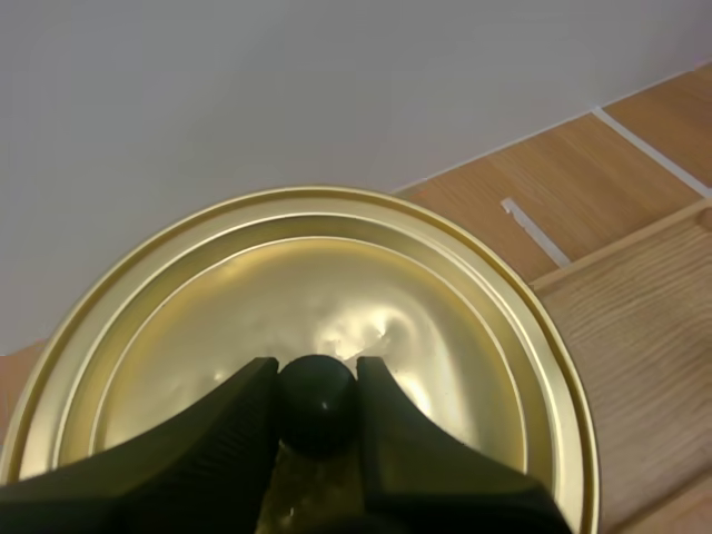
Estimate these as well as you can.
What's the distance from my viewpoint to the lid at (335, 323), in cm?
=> roughly 15.2 cm
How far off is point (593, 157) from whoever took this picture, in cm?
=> roughly 42.9 cm
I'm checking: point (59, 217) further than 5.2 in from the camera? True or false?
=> true
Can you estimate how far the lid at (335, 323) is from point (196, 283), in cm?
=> roughly 5.1 cm
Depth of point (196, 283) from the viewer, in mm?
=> roughly 152 mm
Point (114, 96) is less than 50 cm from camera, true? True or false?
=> true
